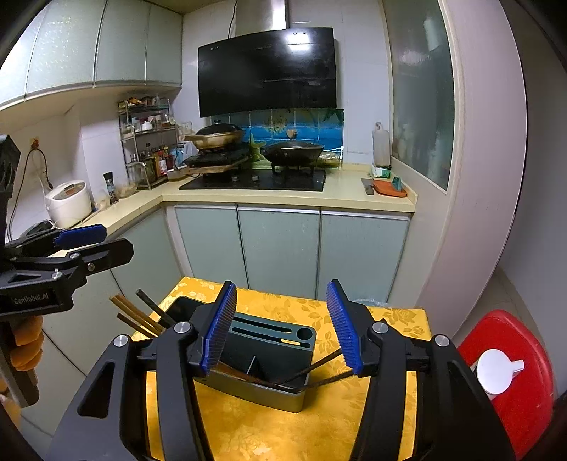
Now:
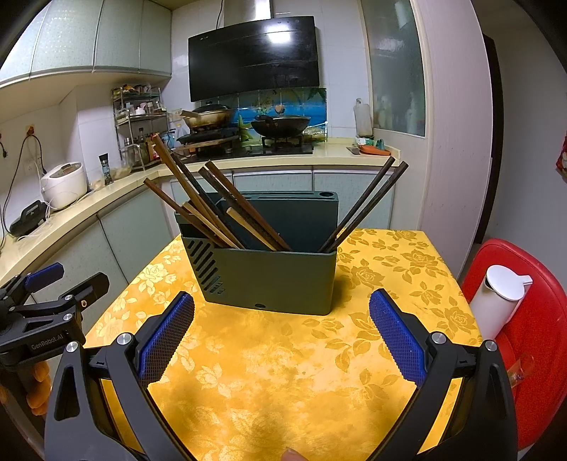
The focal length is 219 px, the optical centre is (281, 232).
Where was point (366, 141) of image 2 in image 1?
[382, 171]
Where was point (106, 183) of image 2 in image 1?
[111, 202]
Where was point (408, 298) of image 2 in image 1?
hidden
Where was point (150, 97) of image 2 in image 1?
[158, 109]
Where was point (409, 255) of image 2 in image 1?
hidden
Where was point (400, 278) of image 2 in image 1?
hidden
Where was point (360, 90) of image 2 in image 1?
[381, 113]
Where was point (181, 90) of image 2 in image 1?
[191, 102]
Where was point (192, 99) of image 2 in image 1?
[201, 115]
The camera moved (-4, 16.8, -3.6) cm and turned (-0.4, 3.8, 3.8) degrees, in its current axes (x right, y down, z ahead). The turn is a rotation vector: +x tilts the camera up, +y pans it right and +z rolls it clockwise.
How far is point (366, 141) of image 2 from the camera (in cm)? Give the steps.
Match in image 1: (382, 171)
Lens distortion: too large to triangulate
Depth by eye ≈ 117.1 cm
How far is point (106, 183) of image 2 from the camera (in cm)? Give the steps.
Match in image 1: (111, 202)
Lens distortion: too large to triangulate
Depth by eye ≈ 91.9 cm
